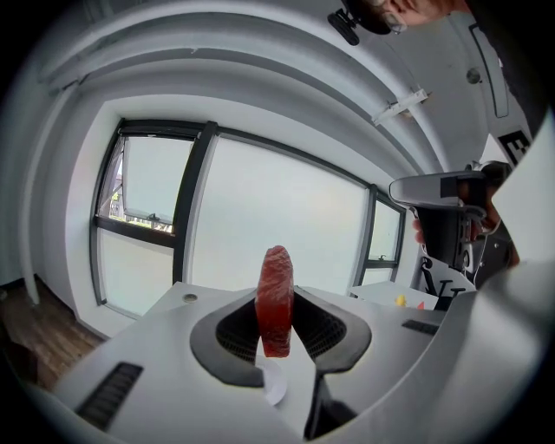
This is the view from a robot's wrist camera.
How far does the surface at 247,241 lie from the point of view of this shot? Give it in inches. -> 36.8 inches
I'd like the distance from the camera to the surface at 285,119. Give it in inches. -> 25.3 inches
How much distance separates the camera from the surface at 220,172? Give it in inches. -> 33.6 inches
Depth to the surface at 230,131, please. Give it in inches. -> 31.4 inches
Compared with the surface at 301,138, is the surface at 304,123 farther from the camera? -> No
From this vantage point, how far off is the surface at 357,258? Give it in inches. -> 49.0 inches
